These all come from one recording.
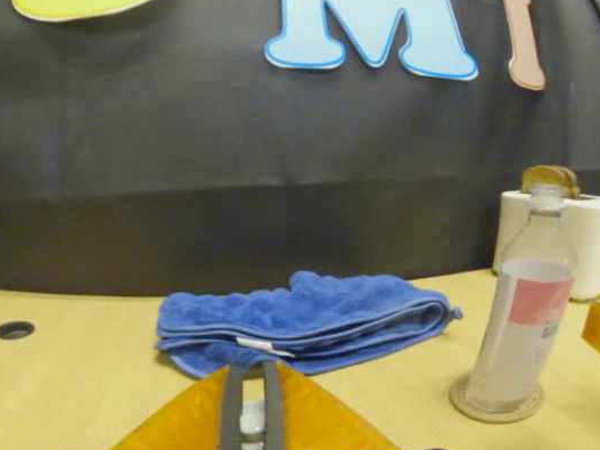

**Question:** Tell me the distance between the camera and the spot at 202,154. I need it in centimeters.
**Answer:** About 49.2 centimetres.

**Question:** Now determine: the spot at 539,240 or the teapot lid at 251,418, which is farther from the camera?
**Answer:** The spot at 539,240.

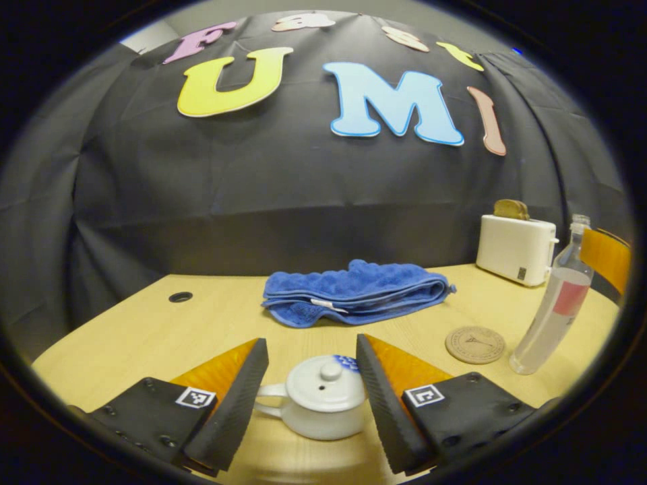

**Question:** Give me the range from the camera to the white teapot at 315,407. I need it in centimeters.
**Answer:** About 9.3 centimetres.

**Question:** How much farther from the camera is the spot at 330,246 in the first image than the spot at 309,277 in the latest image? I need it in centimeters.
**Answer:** 13.6 centimetres.

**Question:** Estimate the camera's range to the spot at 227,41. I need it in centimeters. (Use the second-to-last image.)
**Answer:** About 47.2 centimetres.

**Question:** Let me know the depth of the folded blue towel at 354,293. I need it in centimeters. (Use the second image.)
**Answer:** About 36.8 centimetres.

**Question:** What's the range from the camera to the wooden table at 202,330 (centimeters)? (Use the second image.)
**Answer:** About 28.5 centimetres.

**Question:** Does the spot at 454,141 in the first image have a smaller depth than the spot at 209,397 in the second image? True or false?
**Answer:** False.

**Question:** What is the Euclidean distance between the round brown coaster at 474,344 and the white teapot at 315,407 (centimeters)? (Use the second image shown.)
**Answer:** About 24.3 centimetres.

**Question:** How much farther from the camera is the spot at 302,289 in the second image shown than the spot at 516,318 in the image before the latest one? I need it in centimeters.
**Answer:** 13.3 centimetres.

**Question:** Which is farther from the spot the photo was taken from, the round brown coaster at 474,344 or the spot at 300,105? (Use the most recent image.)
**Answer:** The spot at 300,105.

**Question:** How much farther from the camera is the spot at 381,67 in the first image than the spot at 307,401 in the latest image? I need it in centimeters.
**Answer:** 42.3 centimetres.

